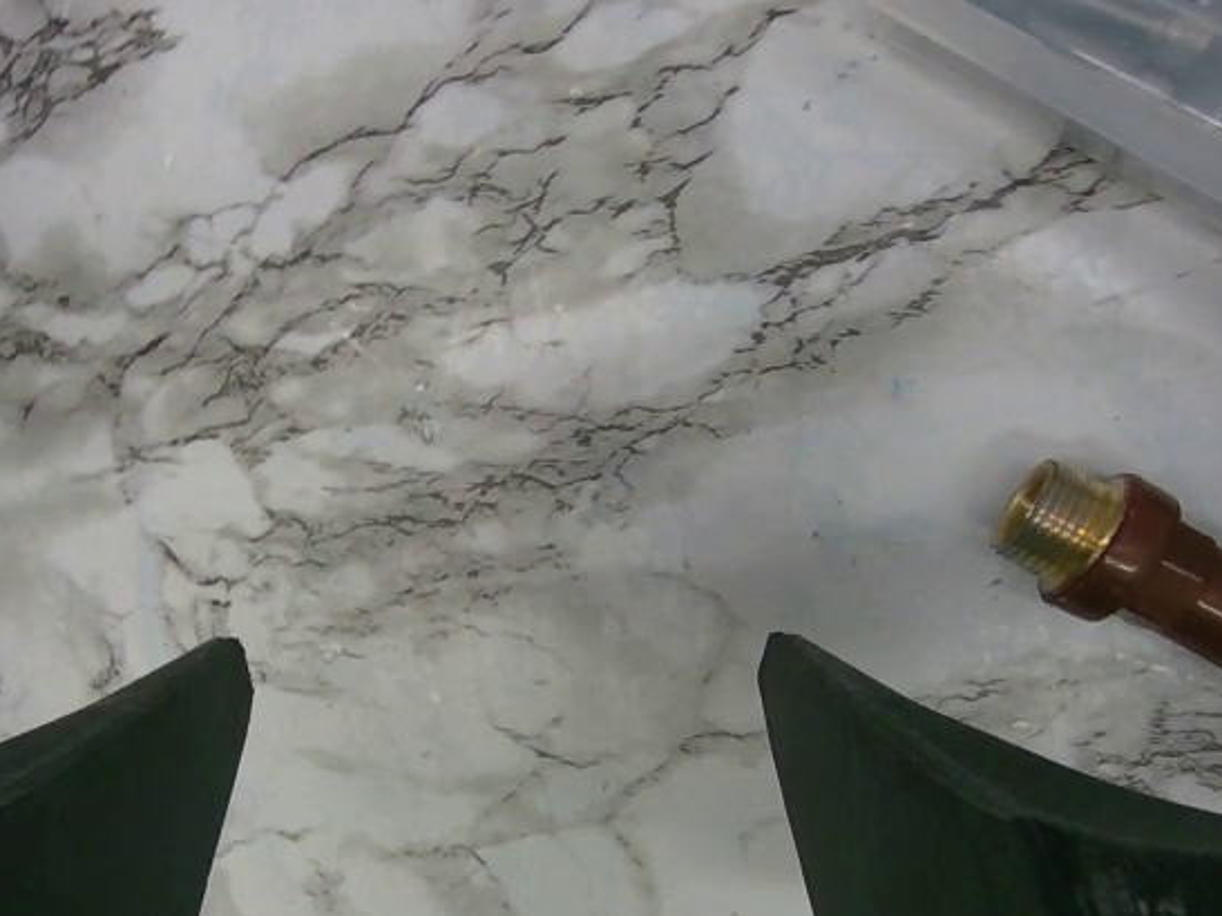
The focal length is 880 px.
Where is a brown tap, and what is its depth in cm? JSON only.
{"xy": [1106, 546], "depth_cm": 15.1}
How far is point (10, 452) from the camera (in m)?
0.267
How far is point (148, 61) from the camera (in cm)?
22.4
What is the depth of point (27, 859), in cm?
8.3
